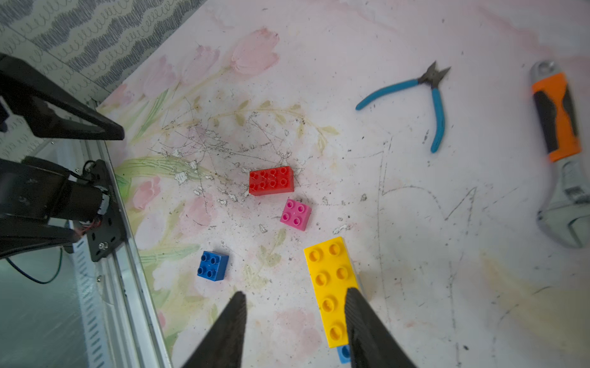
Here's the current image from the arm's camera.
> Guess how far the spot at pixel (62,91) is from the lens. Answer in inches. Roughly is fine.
around 7 inches
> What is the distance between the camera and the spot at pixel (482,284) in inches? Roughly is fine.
around 9 inches
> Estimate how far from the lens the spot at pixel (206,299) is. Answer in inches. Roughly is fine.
around 12 inches
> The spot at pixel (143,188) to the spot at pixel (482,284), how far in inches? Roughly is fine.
around 21 inches
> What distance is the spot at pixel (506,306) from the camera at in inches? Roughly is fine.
around 8 inches
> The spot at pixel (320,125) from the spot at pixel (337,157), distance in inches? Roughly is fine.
around 2 inches
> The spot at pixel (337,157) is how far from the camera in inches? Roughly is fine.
around 12 inches
